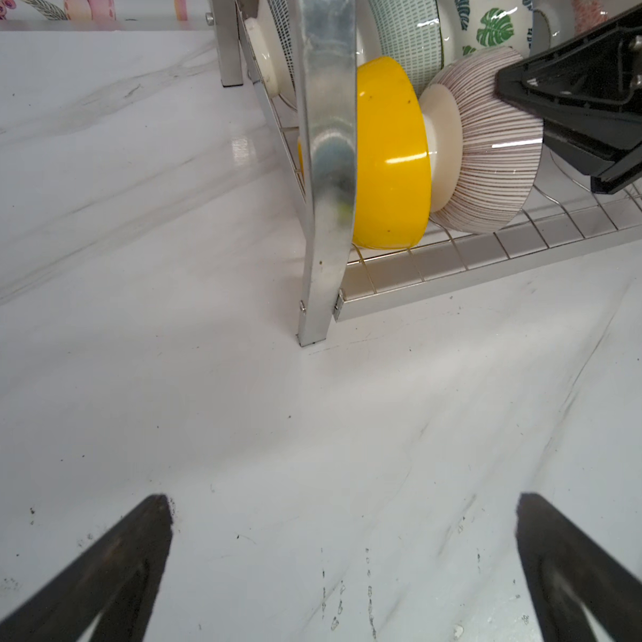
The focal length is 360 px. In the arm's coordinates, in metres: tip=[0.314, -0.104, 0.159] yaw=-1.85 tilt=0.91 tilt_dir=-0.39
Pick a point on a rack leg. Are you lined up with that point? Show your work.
Rack leg: pixel (234, 70)
Going straight down, the gripper lands at: (308, 503)
Error right in the picture ≈ -0.083 m
Error up in the picture ≈ 0.351 m
Picture right, in the arm's axes = (cos(yaw), sin(yaw)) = (cos(-1.85), sin(-1.85)) = (-0.276, -0.961)
Picture up, in the arm's axes = (-sin(yaw), cos(yaw)) = (0.961, -0.276)
Move = error right × picture right + error up × picture up = -0.083 × (-0.276, -0.961) + 0.351 × (0.961, -0.276) = (0.360, -0.017) m
Target = tip + move = (0.314, -0.104) + (0.360, -0.017) = (0.674, -0.121) m
Length of the move = √(0.360² + (-0.017)²) = 0.360 m
Lined up (within 0.02 m)? 0.360 ≥ 0.02, so no
